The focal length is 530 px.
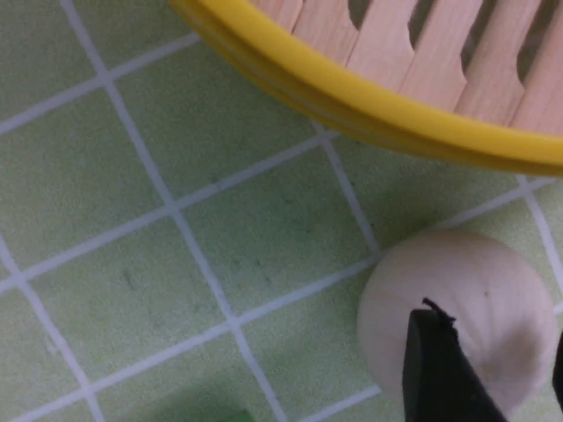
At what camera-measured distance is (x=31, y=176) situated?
0.495ft

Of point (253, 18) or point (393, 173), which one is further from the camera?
point (393, 173)

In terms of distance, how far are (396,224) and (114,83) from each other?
89 mm

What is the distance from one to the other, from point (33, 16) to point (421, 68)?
10.3cm

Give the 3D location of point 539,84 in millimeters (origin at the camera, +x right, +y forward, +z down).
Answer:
(63, 128, -31)

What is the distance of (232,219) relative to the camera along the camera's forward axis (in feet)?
0.504

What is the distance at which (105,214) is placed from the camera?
153 mm

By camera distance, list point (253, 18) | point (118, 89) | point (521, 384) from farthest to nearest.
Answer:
point (118, 89) > point (521, 384) > point (253, 18)

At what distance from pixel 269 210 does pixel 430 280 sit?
0.165 ft

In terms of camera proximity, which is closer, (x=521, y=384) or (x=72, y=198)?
(x=521, y=384)

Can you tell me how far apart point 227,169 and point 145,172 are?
23 mm

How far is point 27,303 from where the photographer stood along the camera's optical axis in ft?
0.513

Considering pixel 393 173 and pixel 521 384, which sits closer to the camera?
pixel 521 384

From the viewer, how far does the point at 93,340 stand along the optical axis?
0.520 feet

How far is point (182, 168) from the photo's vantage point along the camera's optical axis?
15.1 cm

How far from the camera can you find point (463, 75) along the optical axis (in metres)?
0.128

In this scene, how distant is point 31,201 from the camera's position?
152 millimetres

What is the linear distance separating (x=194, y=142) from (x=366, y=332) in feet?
0.233

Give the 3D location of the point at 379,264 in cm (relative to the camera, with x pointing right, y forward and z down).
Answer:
(2.7, 14.6, 1.5)

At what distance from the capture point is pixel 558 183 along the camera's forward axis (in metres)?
0.154

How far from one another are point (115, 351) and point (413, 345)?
0.094 meters

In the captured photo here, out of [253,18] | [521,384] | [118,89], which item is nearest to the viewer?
[253,18]

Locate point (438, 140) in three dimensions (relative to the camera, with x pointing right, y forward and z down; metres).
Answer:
(0.027, 0.090, -0.012)
